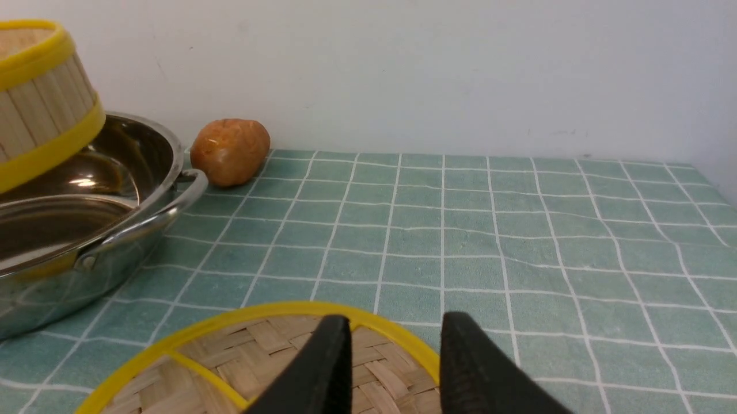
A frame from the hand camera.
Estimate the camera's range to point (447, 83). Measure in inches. 20.4 inches
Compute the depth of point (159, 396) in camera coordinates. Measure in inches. 11.3 inches
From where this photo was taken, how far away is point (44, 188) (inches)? 18.8 inches
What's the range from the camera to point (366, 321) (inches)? 13.3 inches
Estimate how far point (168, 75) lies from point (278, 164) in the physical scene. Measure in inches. 5.9 inches
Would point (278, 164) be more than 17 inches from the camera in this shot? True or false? True
